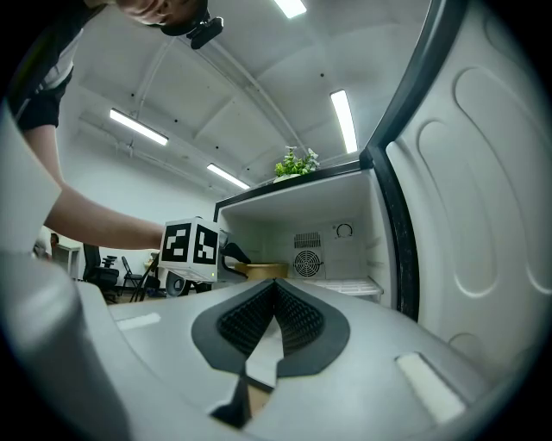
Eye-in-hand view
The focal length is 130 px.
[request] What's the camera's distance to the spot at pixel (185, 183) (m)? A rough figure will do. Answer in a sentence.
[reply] The range from the camera to the spot at pixel (185, 183) is 3.26m.
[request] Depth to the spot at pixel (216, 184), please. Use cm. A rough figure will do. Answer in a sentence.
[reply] Measured from the camera, the spot at pixel (216, 184) is 385cm away.
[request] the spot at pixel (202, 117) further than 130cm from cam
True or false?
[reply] True.
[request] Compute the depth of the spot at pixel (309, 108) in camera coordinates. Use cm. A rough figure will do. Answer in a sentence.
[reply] The distance between the lens and the spot at pixel (309, 108) is 199cm.
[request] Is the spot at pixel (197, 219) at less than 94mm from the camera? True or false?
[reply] False.
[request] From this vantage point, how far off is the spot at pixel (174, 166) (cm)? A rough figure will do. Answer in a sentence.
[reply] The spot at pixel (174, 166) sits 276cm from the camera.
